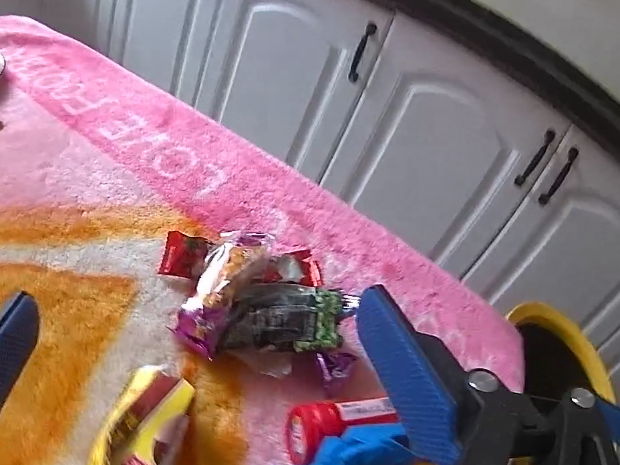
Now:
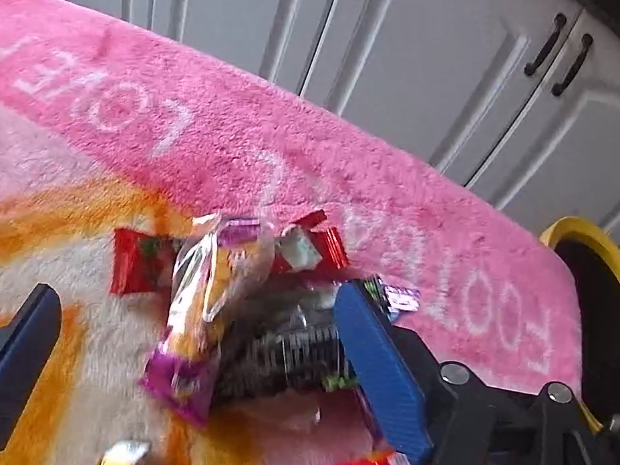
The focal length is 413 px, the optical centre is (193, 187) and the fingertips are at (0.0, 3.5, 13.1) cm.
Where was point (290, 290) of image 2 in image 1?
[279, 284]
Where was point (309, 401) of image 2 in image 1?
[285, 357]
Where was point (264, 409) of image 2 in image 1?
[252, 357]
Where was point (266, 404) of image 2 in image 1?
[254, 354]
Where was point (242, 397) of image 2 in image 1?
[238, 345]
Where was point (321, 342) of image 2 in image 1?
[295, 313]
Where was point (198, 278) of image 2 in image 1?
[221, 263]
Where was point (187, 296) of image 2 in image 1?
[212, 273]
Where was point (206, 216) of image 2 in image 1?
[229, 233]
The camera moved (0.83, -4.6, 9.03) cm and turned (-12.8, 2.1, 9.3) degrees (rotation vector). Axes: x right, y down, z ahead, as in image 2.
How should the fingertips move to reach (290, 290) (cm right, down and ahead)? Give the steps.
Same point in image 1: (279, 284)
Lens distortion: small
Corrected for the turn = (279, 284) rotated by (12.8, -2.1, -9.3) degrees = (268, 177)
Shift in y = 177 - 290 = -113 px
Pixels from centre = 177 - 187 = -10 px
Depth = (focal length · move down - pixels from centre · move ahead) / shift = (413 · (-4.6) - (-10) · 9.03) / (-113) = (-1899.8 - (-90.3)) / (-113) = -1809.5 / (-113) = 16.0 cm
Right of the camera ≈ 4.0 cm
Down from the camera ≈ 4.2 cm
Offset = (right, down, depth) - fingertips = (4.0, 4.2, 16.0) - (0.0, 3.5, 13.1) = (4.0, 0.7, 2.9) cm
Would the fingertips close on that exact spot? no
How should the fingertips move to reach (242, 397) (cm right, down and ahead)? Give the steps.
Same point in image 1: (238, 345)
Lens distortion: large, but it has little effect on this depth
Corrected for the turn = (238, 345) rotated by (12.8, -2.1, -9.3) degrees = (237, 239)
Shift in y = 239 - 397 = -158 px
Pixels from centre = 239 - 187 = 52 px
Depth = (focal length · move down - pixels from centre · move ahead) / shift = (413 · (-4.6) - 52 · 9.03) / (-158) = (-1899.8 - 469.56) / (-158) = -2369.36 / (-158) = 15.0 cm
Right of the camera ≈ 2.0 cm
Down from the camera ≈ 8.5 cm
Offset = (right, down, depth) - fingertips = (2.0, 8.5, 15.0) - (0.0, 3.5, 13.1) = (2.0, 5.0, 1.9) cm
Would the fingertips close on that exact spot? no
